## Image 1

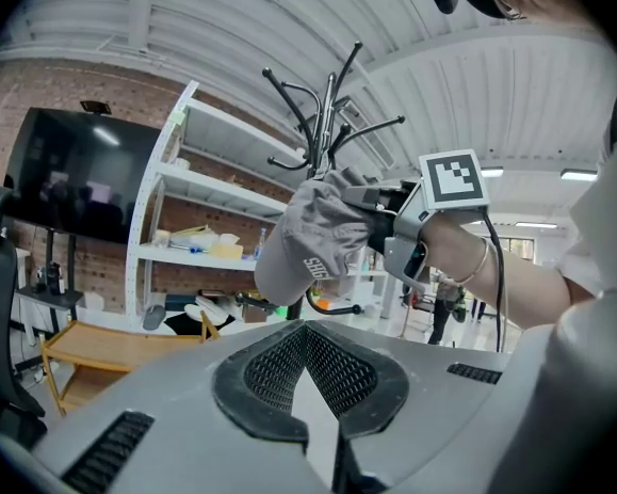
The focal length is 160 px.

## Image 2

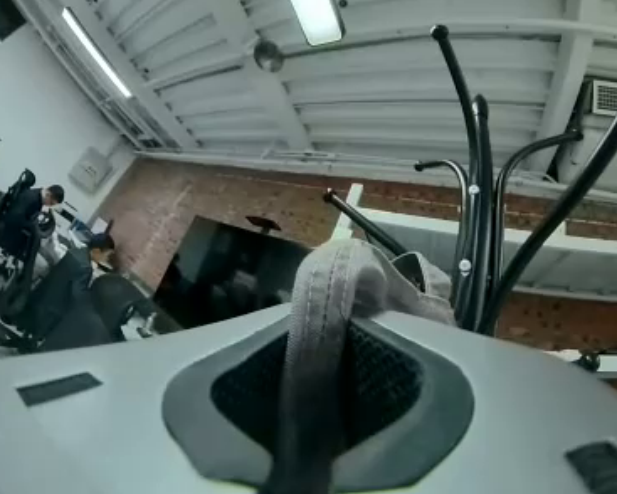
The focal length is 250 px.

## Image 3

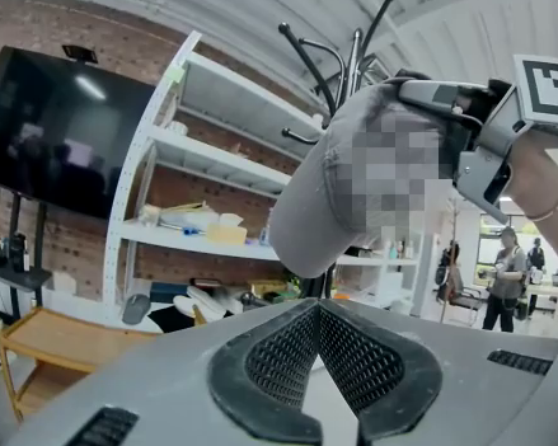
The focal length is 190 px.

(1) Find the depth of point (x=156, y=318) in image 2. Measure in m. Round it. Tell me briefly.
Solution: About 1.9 m.
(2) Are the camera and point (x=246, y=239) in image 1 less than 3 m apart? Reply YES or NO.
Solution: YES.
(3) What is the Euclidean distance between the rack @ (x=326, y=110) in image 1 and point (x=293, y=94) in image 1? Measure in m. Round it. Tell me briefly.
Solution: 1.8 m
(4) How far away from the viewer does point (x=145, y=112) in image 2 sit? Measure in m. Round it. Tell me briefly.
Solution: Roughly 3.0 m from the viewpoint.
